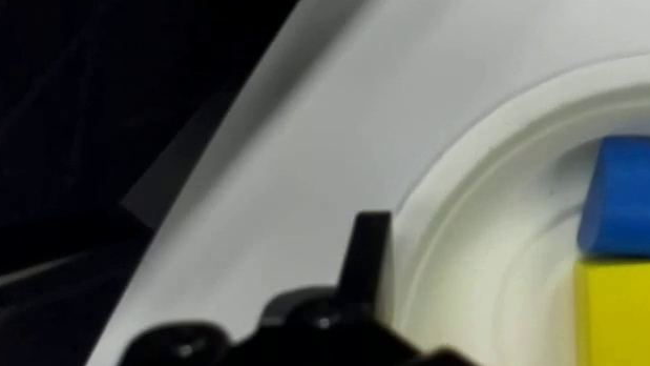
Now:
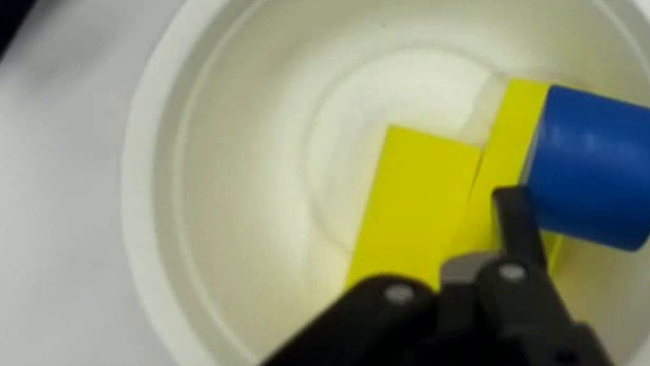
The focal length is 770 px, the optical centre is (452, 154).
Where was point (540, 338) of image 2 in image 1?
on the gripper
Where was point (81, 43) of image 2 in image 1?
[215, 252]
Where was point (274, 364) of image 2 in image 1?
on the gripper
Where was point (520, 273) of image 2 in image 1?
on the gripper
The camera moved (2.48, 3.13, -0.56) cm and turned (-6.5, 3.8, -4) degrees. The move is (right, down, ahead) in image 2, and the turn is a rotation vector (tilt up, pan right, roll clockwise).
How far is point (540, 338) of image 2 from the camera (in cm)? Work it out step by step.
Same point in image 1: it moves with the camera, so can't triangulate
Estimated depth ≈ 10.2 cm
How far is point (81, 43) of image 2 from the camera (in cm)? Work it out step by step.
Same point in image 1: (215, 252)
Lens distortion: small
With the camera's turn undone = (215, 252) rotated by (6.5, -3.8, 4) degrees = (156, 147)
Parallax in y = 147 - 43 = 104 px
Pixels from centre = 147 - 154 = -7 px
Depth = (focal length * move down - pixels from centre * move ahead) / parallax = (770 * 3.13 - (-7) * (-0.56)) / 104 = (2410.1 - 3.92) / 104 = 2406.18 / 104 = 23.1 cm
